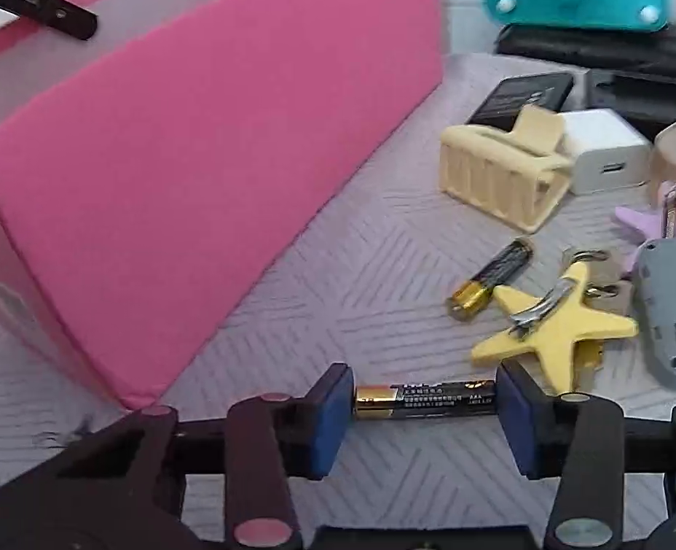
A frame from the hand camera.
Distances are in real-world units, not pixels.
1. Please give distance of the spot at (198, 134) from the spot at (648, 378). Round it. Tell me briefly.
Around 17 centimetres.
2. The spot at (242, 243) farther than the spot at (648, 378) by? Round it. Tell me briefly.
Roughly 5 centimetres.
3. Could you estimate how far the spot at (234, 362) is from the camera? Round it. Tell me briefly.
Looks like 19 centimetres.
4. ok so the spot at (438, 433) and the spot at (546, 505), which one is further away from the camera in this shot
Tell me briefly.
The spot at (438, 433).
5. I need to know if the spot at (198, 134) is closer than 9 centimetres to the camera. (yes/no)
no
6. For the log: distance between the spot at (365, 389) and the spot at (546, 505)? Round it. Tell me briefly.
I'd say 6 centimetres.
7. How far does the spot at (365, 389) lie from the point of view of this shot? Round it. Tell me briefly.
It's roughly 16 centimetres from the lens.
